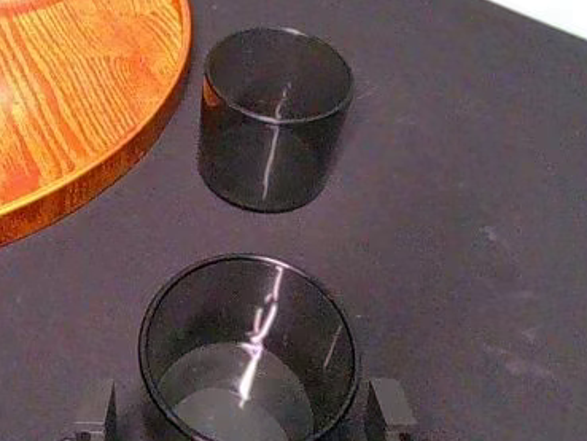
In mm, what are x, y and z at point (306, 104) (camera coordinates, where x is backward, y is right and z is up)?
(-316, 6, 58)

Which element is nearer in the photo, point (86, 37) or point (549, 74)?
point (86, 37)

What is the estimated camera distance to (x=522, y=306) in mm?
283

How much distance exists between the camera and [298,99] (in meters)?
0.32

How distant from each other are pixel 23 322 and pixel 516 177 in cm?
24.9

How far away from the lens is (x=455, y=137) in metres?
0.35

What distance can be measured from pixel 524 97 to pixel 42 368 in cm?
30.2

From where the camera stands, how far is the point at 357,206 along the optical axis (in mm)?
305

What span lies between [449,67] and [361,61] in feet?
0.18

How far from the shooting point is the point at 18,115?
30.5 centimetres

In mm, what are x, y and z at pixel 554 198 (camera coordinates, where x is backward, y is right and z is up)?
(-330, 130, 11)

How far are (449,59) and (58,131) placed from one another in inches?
9.36

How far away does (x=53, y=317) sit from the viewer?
24.1cm

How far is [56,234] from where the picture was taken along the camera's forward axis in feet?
0.87

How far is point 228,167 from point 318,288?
91mm

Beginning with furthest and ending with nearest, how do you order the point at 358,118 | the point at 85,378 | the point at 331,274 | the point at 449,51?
1. the point at 449,51
2. the point at 358,118
3. the point at 331,274
4. the point at 85,378

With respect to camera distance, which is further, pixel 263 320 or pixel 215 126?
pixel 215 126

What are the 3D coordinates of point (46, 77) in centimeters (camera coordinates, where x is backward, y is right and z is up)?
(-32.6, -13.4, 7.8)

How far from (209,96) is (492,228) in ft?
0.49

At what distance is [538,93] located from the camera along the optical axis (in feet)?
1.27

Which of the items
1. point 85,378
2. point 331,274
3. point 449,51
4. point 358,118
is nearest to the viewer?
point 85,378

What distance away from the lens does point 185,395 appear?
22.6 centimetres

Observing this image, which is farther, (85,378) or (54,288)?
(54,288)
